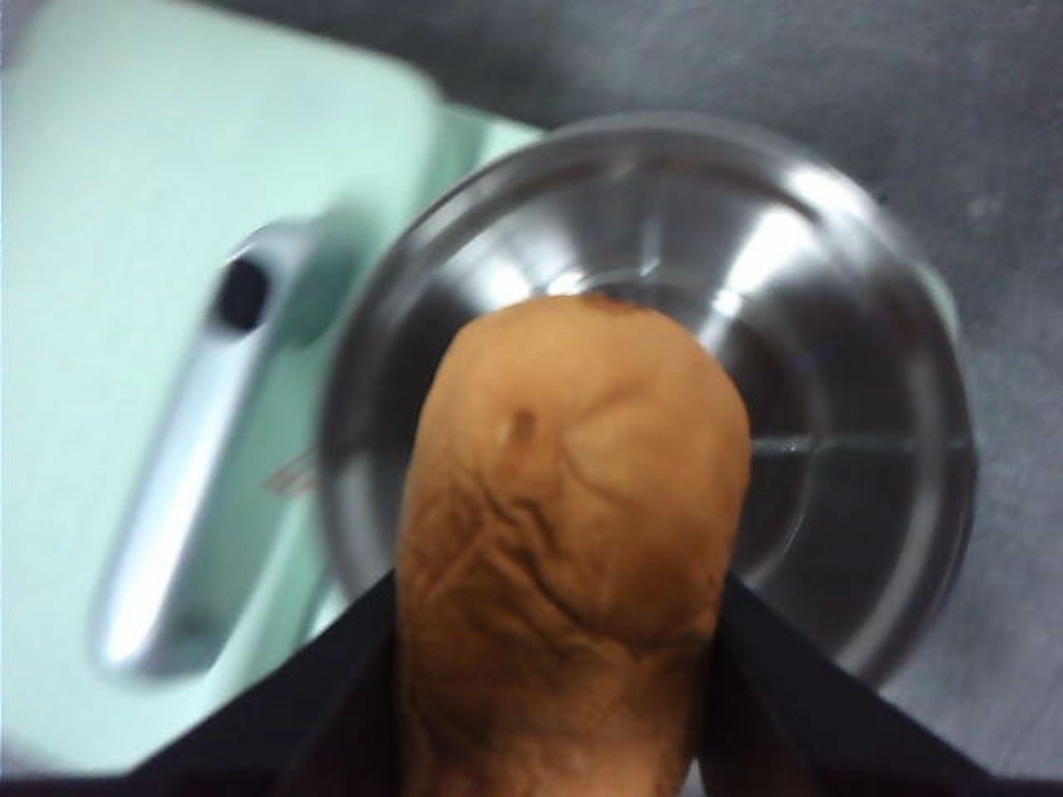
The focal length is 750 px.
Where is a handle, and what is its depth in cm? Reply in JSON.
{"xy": [201, 522], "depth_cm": 20.8}
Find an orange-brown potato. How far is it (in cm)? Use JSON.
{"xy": [577, 480], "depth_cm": 7.9}
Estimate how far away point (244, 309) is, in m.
0.204
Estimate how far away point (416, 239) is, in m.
0.174
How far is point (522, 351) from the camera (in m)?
0.085
